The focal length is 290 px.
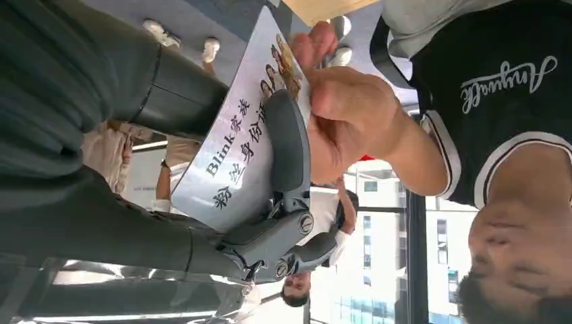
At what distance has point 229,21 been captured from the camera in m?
1.68

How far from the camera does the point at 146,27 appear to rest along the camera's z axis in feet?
5.30

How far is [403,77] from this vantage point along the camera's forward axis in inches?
37.87

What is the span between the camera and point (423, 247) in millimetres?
2206

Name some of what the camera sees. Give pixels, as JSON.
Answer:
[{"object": "printed card", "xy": [246, 142]}]

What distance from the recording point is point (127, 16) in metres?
1.58

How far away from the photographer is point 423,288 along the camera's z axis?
6.967 feet

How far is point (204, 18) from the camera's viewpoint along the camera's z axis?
1639 millimetres

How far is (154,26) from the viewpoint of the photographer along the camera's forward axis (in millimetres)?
1613
